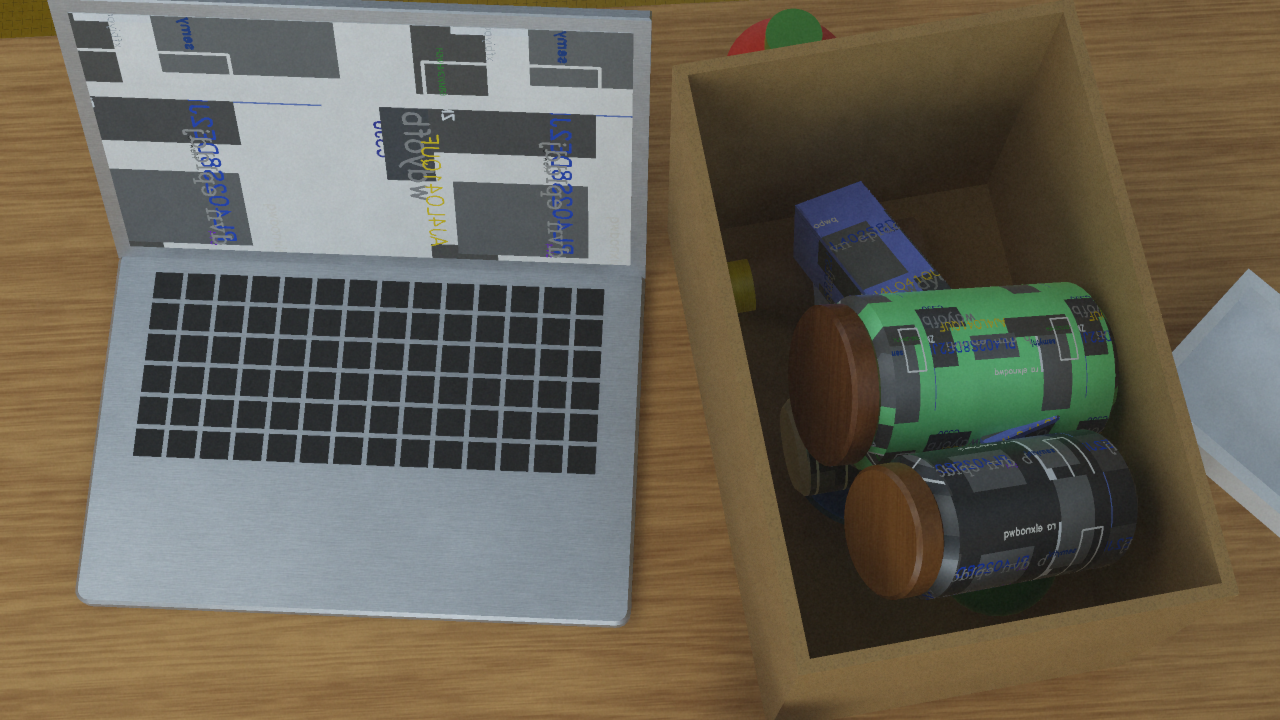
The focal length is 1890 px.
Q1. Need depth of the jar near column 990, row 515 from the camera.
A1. From the lens, the jar near column 990, row 515 is about 33.4 inches away.

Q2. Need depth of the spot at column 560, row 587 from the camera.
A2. From the lens, the spot at column 560, row 587 is about 41.4 inches away.

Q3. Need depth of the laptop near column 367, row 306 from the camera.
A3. From the lens, the laptop near column 367, row 306 is about 43.3 inches away.

